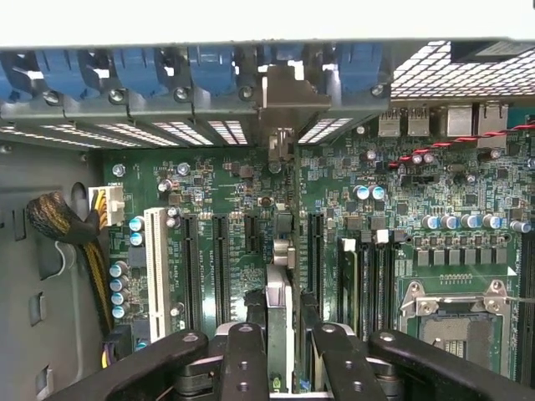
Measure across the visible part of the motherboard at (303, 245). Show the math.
Actual size ≈ 27.3 cm
Edges: (110, 237), (520, 254)
Apparent size = √((520 − 110)² + (254 − 237)²) = 410 px
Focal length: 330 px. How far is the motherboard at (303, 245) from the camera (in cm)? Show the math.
Depth = focal length × actual size ÷ apparent size = 330 × 27.3 ÷ 410 = 22.0 cm
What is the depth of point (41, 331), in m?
0.160
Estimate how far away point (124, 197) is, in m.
0.212
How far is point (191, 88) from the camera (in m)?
0.101
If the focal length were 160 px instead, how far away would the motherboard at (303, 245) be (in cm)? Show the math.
Depth = focal length × actual size ÷ apparent size = 160 × 27.3 ÷ 410 = 10.7 cm
